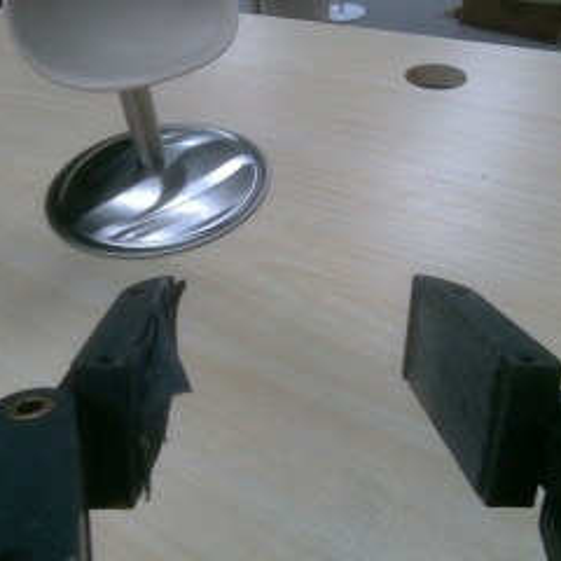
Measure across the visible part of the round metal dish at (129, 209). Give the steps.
Actual size: about 14.4 cm
Edge pixels: (46, 210), (268, 173)
Size in the image = sqrt((268 - 46)^2 + (210 - 173)^2) = 225 px
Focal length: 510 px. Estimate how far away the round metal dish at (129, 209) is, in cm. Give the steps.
Depth = focal length * actual size / size in the image = 510 * 14.4 / 225 = 32.6 cm
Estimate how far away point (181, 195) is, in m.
0.33
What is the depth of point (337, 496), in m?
0.19
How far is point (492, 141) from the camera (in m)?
0.35
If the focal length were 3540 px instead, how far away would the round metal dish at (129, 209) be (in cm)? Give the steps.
Depth = focal length * actual size / size in the image = 3540 * 14.4 / 225 = 226.6 cm
